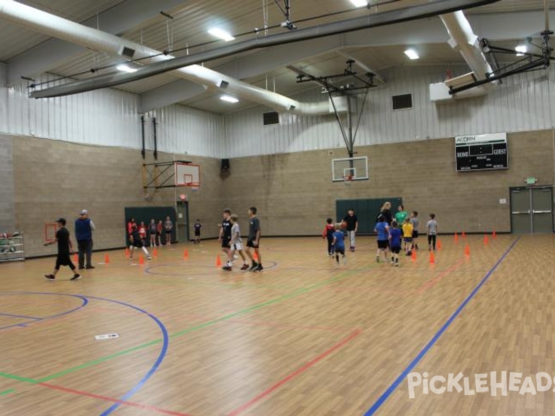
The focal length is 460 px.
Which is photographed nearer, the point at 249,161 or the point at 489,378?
the point at 489,378

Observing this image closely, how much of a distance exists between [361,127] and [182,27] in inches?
488

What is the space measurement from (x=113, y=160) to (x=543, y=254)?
19.4 m

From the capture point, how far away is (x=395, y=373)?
4.57 m

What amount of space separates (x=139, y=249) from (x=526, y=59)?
20317mm

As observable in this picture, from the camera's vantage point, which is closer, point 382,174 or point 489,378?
point 489,378

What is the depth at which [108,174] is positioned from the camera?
2335 centimetres

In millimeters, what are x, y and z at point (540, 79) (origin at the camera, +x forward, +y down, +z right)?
(22361, -6233, 12796)

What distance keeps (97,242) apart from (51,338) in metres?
17.1

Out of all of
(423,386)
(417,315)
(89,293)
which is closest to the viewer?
(423,386)

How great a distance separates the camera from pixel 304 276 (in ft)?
38.1

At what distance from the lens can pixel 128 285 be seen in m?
11.2

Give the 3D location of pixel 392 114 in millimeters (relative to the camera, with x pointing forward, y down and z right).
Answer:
(25712, -5205, 6409)

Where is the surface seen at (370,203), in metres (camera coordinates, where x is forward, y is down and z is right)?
(26.35, -0.25, 5.29)

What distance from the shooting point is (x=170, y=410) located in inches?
154

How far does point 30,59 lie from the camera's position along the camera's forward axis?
1840cm

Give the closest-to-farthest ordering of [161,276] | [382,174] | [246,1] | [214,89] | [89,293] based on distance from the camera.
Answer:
1. [89,293]
2. [161,276]
3. [246,1]
4. [214,89]
5. [382,174]

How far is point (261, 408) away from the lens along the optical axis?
3876mm

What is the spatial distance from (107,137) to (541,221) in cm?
2221

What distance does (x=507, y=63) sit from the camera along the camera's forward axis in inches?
881

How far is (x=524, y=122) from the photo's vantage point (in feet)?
75.0

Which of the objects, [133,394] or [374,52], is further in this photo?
[374,52]

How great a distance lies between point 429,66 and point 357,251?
12.7m
